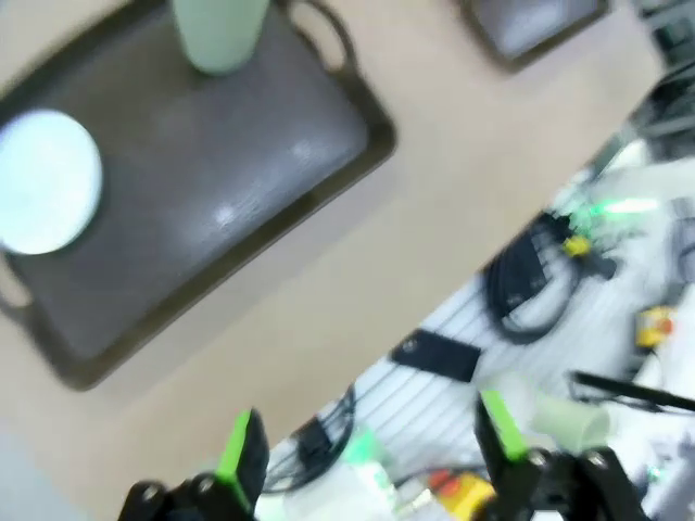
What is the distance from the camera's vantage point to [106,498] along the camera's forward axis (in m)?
0.292

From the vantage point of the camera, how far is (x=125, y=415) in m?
0.307

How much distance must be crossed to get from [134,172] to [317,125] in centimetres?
18.3

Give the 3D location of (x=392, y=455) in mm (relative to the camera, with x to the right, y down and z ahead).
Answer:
(80, 292, 567)

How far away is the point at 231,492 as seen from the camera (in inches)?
3.47

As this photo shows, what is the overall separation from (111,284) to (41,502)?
9.71 inches

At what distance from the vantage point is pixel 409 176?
0.432 meters

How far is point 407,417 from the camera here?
1.873ft

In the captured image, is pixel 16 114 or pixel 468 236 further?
pixel 468 236

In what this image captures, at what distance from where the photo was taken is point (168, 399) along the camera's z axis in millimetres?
326

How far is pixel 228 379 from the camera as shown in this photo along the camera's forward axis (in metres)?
0.351

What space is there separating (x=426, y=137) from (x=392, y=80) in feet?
0.255

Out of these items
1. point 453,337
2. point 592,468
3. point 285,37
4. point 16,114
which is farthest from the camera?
point 453,337

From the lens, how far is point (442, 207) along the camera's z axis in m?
0.452

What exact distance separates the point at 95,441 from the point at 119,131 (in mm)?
285

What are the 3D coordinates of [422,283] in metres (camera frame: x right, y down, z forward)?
(0.092, 0.017, 0.439)

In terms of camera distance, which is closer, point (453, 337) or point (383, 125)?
point (383, 125)

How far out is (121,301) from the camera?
30.3 cm

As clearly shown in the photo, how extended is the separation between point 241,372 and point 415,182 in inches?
10.89

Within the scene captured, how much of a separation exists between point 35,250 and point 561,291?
78.5 centimetres

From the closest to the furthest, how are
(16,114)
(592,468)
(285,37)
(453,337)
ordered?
1. (592,468)
2. (16,114)
3. (285,37)
4. (453,337)

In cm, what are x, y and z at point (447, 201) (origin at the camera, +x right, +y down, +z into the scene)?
(12.7, -8.1, 45.5)

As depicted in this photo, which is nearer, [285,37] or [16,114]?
[16,114]
